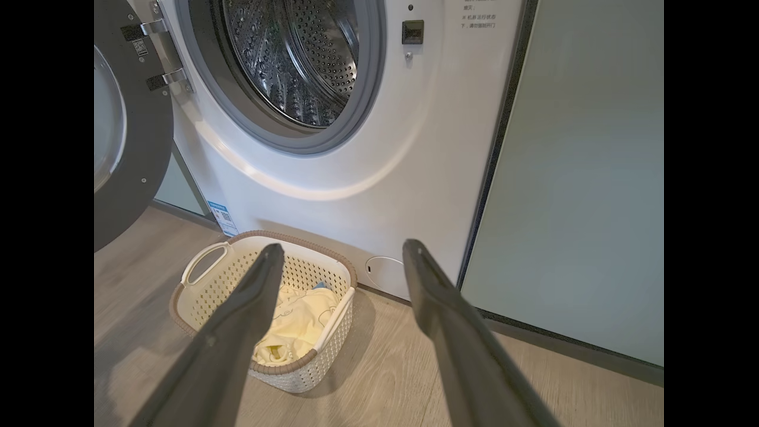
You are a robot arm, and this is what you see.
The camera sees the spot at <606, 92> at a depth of 26.2 centimetres.
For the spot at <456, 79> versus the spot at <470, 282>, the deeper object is the spot at <470, 282>.
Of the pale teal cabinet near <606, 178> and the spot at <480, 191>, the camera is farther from the spot at <480, 191>.
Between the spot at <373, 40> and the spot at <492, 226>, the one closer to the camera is the spot at <373, 40>.
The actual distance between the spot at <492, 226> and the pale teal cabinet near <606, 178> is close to 12.9 centimetres.
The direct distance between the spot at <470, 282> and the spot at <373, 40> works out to 37.1 centimetres.
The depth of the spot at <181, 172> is 63.5 centimetres.
